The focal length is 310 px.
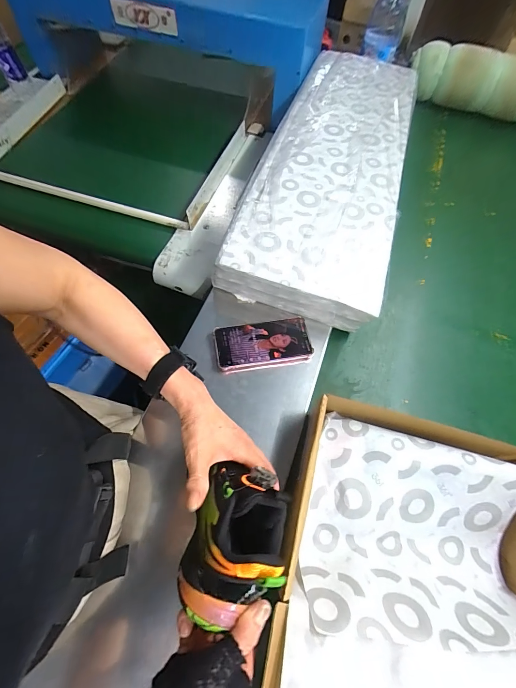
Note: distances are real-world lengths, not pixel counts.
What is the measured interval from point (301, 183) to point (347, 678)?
0.73 meters

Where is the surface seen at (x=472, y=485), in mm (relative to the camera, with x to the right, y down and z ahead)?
(276, 182, 402)

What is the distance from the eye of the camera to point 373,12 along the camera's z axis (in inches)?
37.43

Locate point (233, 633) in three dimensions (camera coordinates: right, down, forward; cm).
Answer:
(-2.0, 23.8, 25.6)

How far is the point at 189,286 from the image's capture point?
2.329ft

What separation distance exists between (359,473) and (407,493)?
66 millimetres

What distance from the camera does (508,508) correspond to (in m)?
0.40

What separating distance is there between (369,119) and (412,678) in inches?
40.71

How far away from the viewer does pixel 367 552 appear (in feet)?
1.29

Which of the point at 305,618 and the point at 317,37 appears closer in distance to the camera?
the point at 305,618

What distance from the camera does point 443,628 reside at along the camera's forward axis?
32.3 cm

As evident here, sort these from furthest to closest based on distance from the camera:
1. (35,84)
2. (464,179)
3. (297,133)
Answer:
(464,179) → (35,84) → (297,133)

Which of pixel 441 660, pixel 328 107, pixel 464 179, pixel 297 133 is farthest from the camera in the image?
pixel 464 179

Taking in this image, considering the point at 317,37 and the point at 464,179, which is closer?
the point at 317,37

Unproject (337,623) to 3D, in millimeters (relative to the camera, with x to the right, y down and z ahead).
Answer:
(78, 274, 305)

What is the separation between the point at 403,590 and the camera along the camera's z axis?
358mm

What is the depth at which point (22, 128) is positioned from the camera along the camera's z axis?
0.93 meters

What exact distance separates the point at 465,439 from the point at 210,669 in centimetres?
38.2

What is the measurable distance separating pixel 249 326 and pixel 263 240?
0.522ft

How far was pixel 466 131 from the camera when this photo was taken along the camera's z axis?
1.09 meters

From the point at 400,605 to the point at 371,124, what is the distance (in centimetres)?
95.8

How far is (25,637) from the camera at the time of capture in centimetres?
19.0

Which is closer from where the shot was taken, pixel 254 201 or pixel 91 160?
pixel 254 201
